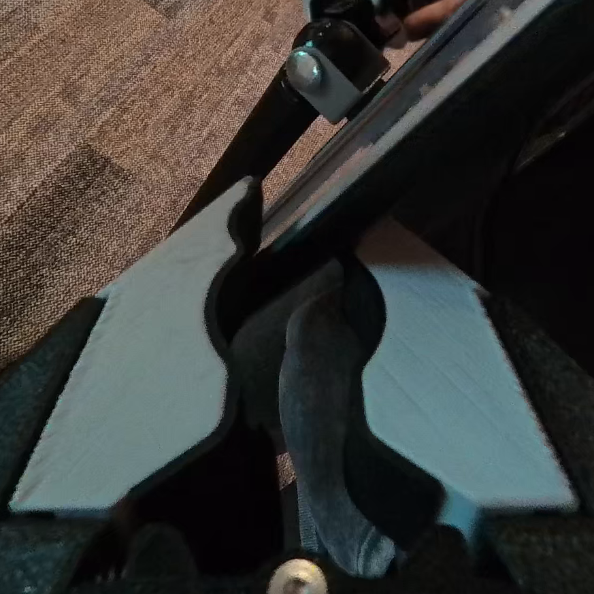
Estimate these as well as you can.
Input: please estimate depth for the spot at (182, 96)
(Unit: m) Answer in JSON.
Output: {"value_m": 1.457}
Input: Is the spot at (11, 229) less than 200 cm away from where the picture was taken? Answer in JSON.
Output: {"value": true}
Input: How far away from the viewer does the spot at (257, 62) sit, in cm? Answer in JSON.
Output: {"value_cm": 161.9}
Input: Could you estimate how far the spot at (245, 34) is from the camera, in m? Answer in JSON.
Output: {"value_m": 1.631}
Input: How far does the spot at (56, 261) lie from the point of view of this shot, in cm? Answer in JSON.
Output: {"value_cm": 118.5}
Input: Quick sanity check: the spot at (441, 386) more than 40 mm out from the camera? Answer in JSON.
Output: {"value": true}
